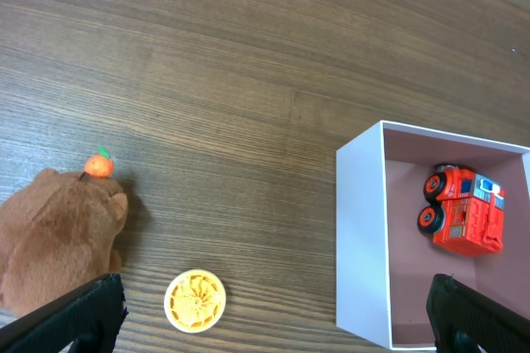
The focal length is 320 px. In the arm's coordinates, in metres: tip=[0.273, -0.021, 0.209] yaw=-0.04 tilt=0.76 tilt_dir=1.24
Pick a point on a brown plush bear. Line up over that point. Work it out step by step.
Brown plush bear: pixel (42, 251)
Going straight down, the gripper lands at: (213, 272)
Gap right in the picture ≈ -0.115 m
Gap up in the picture ≈ 0.013 m
Picture right, in the arm's axes = (cos(yaw), sin(yaw)) = (cos(-0.04), sin(-0.04)) = (0.999, -0.040)
Picture up, in the arm's axes = (-sin(yaw), cos(yaw)) = (0.040, 0.999)
Move = gap right × picture right + gap up × picture up = -0.115 × (0.999, -0.040) + 0.013 × (0.040, 0.999) = (-0.114, 0.018) m
Target = tip + move = (0.273, -0.021) + (-0.114, 0.018) = (0.159, -0.003) m
Distance to move = √((-0.114)² + 0.018²) = 0.115 m
Lined up to begin with (within 0.02 m)? 0.115 ≥ 0.02, so no
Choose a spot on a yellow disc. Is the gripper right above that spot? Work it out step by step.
Yellow disc: pixel (194, 300)
Going straight down, the gripper lands at: (213, 272)
Gap right in the picture ≈ -0.016 m
Gap up in the picture ≈ -0.023 m
Picture right, in the arm's axes = (cos(yaw), sin(yaw)) = (cos(-0.04), sin(-0.04)) = (0.999, -0.040)
Picture up, in the arm's axes = (-sin(yaw), cos(yaw)) = (0.040, 0.999)
Move = gap right × picture right + gap up × picture up = -0.016 × (0.999, -0.040) + (-0.023) × (0.040, 0.999) = (-0.017, -0.022) m
Target = tip + move = (0.273, -0.021) + (-0.017, -0.022) = (0.256, -0.043) m
Distance to move = √((-0.017)² + (-0.022)²) = 0.028 m
Lined up (within 0.02 m)? 0.028 ≥ 0.02, so no
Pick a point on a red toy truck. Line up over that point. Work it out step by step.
Red toy truck: pixel (460, 217)
Going straight down, the gripper lands at: (213, 272)
Gap right in the picture ≈ 0.255 m
Gap up in the picture ≈ 0.058 m
Picture right, in the arm's axes = (cos(yaw), sin(yaw)) = (cos(-0.04), sin(-0.04)) = (0.999, -0.040)
Picture up, in the arm's axes = (-sin(yaw), cos(yaw)) = (0.040, 0.999)
Move = gap right × picture right + gap up × picture up = 0.255 × (0.999, -0.040) + 0.058 × (0.040, 0.999) = (0.257, 0.048) m
Target = tip + move = (0.273, -0.021) + (0.257, 0.048) = (0.530, 0.027) m
Distance to move = √(0.257² + 0.048²) = 0.261 m
Lined up to begin with (within 0.02 m)? 0.261 ≥ 0.02, so no
